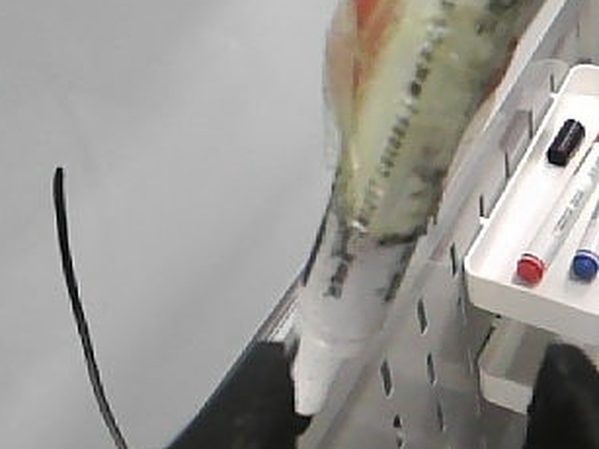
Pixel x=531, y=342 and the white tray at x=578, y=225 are 8.5 cm apart.
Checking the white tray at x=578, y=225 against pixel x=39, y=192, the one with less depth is pixel x=39, y=192.
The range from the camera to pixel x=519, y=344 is 58.4 cm.
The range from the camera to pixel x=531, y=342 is 58.6 cm.
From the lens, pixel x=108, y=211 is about 26.4 cm away.
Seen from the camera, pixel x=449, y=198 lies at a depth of 47.4 cm.
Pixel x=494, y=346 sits 58.2 cm from the camera.
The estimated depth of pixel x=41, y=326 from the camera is 25.5 cm.
